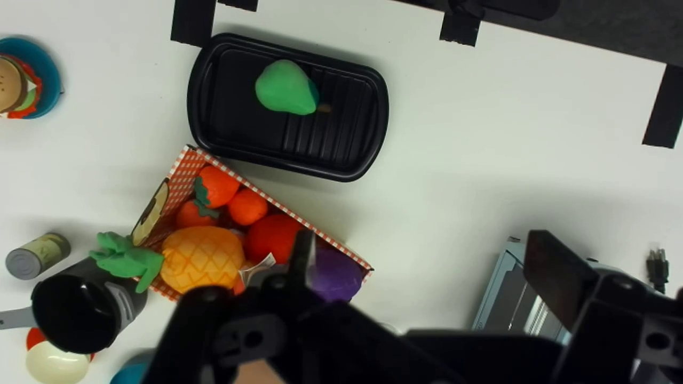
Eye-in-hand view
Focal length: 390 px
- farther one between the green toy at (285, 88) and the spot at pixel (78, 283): the spot at pixel (78, 283)
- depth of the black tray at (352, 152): 53.6 centimetres
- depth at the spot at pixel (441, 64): 52.8 centimetres
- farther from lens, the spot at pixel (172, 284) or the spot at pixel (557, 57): the spot at pixel (557, 57)
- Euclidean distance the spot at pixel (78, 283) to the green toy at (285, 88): 41.2 centimetres
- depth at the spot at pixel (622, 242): 60.8 centimetres
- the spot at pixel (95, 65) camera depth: 50.6 centimetres
